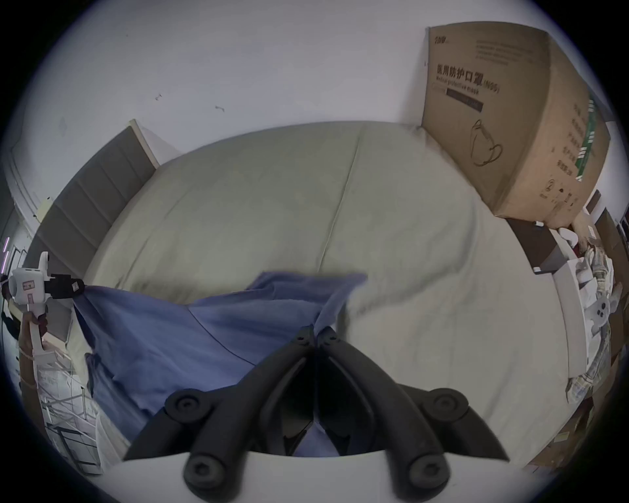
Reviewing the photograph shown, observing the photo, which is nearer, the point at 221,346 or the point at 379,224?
the point at 221,346

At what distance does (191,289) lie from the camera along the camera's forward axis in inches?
11.19

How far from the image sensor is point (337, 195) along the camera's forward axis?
0.370 m

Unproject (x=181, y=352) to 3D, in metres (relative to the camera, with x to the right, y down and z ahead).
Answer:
(-0.186, 0.141, 0.193)

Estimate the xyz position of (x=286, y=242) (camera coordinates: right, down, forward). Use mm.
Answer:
(-47, -15, 316)

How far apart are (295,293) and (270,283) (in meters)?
0.052

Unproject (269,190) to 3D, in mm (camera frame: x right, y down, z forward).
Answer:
(-105, -145, 413)

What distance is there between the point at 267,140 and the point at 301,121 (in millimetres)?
213

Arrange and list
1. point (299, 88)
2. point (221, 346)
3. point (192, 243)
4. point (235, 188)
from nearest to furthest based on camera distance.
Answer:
point (221, 346) < point (192, 243) < point (235, 188) < point (299, 88)

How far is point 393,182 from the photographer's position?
1.248ft

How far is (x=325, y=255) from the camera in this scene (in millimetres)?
291

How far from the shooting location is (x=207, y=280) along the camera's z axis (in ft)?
0.954

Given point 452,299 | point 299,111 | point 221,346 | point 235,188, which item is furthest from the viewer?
point 299,111

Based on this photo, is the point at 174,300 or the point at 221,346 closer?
the point at 221,346

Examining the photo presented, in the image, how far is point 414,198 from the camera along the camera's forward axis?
13.66 inches

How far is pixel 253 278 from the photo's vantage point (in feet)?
0.930

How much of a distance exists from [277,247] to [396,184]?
0.962 feet

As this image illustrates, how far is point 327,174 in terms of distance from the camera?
1.381 feet

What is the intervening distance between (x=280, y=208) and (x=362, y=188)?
0.594 ft

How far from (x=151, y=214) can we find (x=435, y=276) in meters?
0.787

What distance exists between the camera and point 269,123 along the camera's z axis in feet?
2.314

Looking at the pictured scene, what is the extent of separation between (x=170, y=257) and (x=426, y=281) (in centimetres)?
50.0

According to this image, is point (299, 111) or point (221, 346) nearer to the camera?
point (221, 346)
